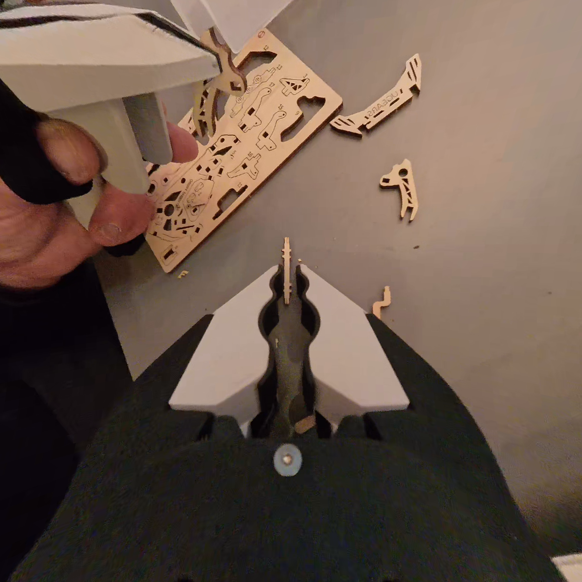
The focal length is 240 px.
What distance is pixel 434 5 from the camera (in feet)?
0.466

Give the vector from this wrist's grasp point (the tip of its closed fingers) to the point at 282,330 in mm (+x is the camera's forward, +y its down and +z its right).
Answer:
(5, 41, -6)

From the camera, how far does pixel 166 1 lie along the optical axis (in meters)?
0.209

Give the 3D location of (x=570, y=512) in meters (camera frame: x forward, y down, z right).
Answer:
(0.109, 0.099, 0.125)

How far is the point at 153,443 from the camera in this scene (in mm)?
55

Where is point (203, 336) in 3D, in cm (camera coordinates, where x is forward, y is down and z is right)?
(8.4, 1.5, -3.0)

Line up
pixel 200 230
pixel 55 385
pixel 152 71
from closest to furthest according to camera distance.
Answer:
pixel 152 71
pixel 200 230
pixel 55 385

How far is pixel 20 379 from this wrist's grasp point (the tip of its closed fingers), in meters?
0.270

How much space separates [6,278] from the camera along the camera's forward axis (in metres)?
0.154

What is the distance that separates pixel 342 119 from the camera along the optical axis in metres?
0.151

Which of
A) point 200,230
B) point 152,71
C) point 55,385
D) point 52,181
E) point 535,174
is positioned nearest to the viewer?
point 152,71

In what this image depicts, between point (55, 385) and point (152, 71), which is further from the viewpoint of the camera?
point (55, 385)

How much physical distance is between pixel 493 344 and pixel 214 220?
182mm

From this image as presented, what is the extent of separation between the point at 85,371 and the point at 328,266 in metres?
0.218

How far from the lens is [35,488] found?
174 mm

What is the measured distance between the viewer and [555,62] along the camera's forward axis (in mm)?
123

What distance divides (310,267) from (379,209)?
0.053m

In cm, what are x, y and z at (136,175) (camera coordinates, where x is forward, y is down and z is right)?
(11.6, -5.5, -7.3)

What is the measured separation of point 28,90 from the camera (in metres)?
0.078

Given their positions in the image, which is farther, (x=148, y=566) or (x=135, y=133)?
(x=135, y=133)

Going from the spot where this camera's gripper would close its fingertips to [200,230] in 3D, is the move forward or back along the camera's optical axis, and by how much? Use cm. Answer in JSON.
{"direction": "forward", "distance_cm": 2.5}

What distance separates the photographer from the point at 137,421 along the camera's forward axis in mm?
60

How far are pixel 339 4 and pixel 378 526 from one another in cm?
25.8

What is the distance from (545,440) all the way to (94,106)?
237mm

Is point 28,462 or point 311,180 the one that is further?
point 28,462

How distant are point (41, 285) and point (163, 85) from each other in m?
0.178

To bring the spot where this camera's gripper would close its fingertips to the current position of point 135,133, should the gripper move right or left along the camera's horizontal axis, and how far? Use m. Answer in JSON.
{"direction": "left", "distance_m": 0.081}
